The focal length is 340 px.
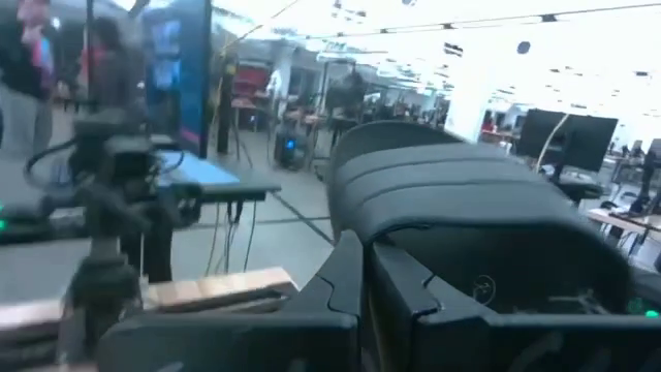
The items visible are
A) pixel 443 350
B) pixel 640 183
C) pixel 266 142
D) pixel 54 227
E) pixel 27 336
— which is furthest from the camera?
pixel 266 142

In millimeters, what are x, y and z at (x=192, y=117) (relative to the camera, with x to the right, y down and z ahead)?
(-395, -199, 947)

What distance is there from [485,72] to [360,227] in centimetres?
505.0

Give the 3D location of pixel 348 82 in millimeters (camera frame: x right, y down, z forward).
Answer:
(252, -1589, 5066)

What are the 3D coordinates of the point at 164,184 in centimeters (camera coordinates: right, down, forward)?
(-22.3, -0.4, 44.6)

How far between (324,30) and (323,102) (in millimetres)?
1045

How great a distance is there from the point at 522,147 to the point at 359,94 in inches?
109.44

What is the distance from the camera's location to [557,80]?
3968 mm

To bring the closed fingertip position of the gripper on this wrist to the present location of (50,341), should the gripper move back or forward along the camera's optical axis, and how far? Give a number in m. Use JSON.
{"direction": "forward", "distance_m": 0.448}

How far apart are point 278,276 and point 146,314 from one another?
0.323 meters

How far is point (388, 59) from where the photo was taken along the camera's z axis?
16.507 feet

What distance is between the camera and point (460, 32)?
456.6 cm

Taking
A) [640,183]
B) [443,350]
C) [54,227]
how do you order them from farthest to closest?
[640,183] → [54,227] → [443,350]

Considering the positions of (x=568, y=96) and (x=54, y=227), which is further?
(x=568, y=96)

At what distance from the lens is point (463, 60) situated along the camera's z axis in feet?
15.171

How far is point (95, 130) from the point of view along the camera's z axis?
44.1 cm

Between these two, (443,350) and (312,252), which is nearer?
(443,350)

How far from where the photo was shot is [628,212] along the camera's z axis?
2414 mm

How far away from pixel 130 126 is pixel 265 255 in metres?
2.418

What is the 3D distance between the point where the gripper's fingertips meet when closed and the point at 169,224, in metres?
0.372

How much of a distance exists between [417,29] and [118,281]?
517.7 cm

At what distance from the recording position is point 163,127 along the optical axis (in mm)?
1080

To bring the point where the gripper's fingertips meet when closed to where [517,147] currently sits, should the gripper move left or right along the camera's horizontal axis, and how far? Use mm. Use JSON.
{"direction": "right", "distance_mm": 1584}

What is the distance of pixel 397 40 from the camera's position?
16.215 ft

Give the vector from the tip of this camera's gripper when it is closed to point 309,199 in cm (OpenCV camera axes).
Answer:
(-29.0, 13.7, 406.1)

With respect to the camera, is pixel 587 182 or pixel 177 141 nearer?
pixel 177 141

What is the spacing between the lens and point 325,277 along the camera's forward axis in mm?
73
